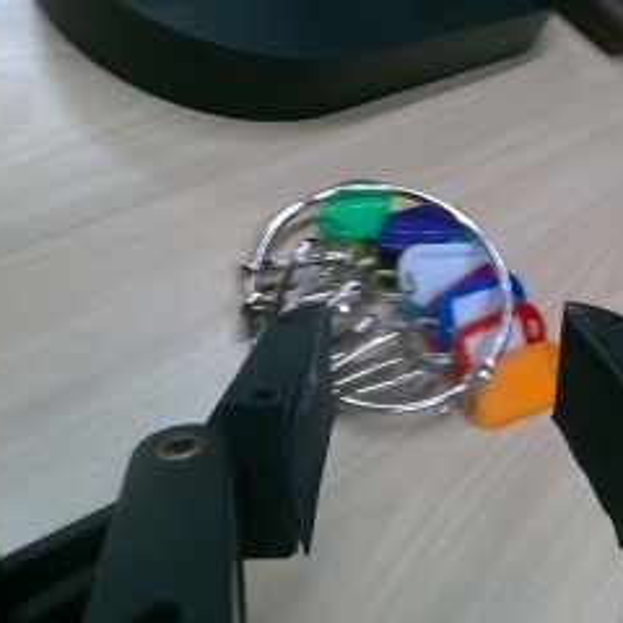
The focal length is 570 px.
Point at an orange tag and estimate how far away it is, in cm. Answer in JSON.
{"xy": [515, 395], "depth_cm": 18.2}
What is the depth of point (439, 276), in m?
0.19
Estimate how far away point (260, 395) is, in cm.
7.6
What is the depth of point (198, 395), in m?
0.15
